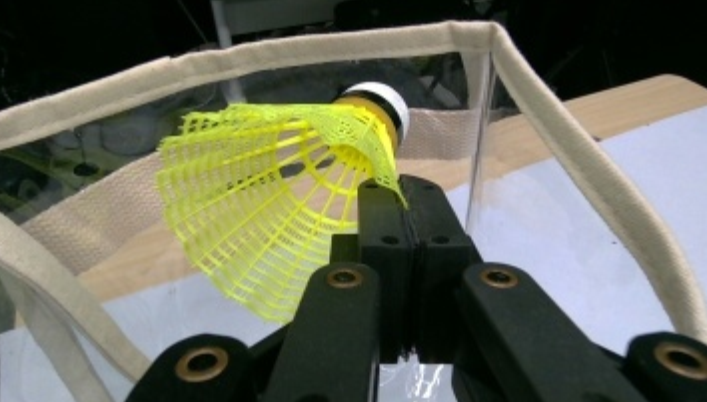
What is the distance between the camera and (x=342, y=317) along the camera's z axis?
0.214 feet

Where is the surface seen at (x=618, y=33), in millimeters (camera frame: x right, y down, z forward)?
(818, -518, 1315)

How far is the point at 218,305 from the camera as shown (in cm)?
30.8

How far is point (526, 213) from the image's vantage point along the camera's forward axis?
366mm

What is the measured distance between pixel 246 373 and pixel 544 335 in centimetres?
4.2

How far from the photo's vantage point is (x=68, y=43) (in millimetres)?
1446

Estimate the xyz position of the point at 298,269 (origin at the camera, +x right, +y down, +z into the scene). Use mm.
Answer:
(-20, 26, 163)

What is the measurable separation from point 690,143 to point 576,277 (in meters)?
0.251

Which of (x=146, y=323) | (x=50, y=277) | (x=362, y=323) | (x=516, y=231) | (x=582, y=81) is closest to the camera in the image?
(x=362, y=323)

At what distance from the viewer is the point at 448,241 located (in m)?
0.086

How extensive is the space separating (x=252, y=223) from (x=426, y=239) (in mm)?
92

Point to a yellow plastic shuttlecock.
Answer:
(264, 199)

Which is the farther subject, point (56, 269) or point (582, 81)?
point (582, 81)

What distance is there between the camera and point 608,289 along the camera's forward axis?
0.312 m

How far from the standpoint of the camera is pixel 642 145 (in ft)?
1.434

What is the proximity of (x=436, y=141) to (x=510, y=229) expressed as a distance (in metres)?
0.201

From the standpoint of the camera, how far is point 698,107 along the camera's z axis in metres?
0.527

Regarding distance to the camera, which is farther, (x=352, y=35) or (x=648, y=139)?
(x=648, y=139)
